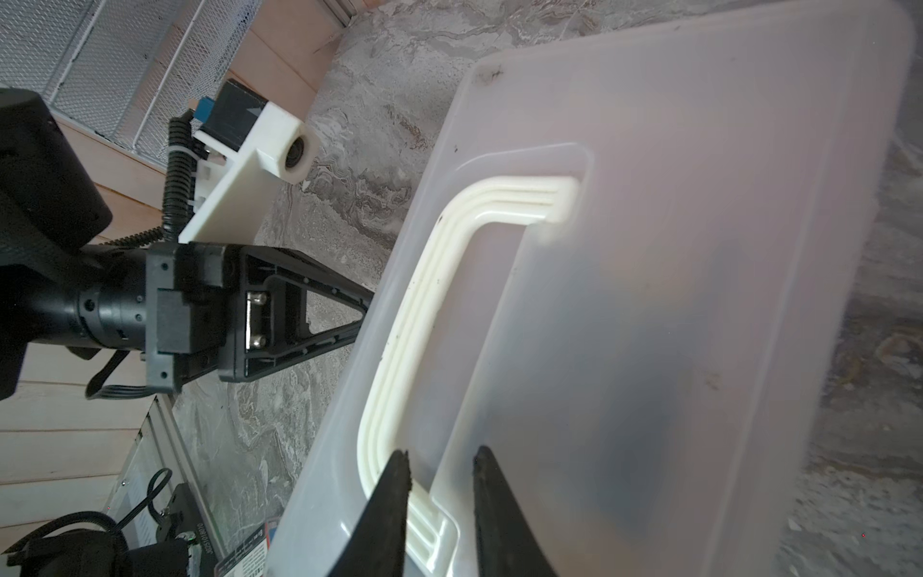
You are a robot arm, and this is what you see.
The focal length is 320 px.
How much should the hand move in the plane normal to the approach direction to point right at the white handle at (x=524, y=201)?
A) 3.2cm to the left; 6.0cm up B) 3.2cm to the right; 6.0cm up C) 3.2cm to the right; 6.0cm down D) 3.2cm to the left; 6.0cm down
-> B
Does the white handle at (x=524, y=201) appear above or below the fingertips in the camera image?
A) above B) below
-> A
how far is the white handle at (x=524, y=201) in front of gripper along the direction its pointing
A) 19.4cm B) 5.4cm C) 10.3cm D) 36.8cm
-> B
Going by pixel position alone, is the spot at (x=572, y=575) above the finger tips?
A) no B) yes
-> A
